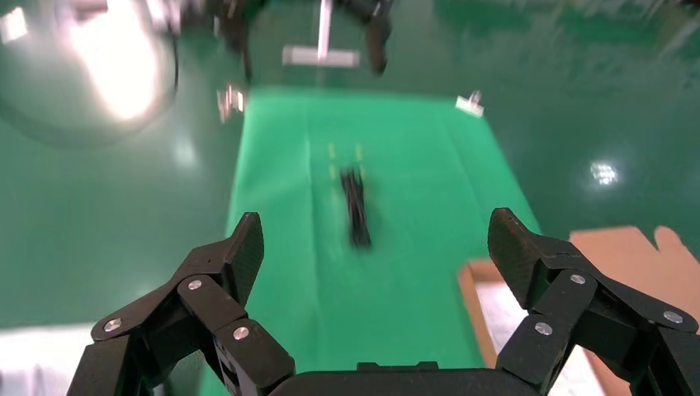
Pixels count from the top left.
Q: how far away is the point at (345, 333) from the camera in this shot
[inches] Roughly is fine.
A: The point at (345, 333) sits about 20 inches away.
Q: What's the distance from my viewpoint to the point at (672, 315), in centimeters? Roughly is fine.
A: It's 9 centimeters away.
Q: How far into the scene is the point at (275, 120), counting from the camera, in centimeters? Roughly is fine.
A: 72 centimeters from the camera.
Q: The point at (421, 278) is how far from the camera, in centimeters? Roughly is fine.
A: Roughly 57 centimeters from the viewpoint.
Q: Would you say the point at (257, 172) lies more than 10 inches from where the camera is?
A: Yes.
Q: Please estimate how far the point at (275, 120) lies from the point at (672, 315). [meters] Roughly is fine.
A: About 0.70 meters.
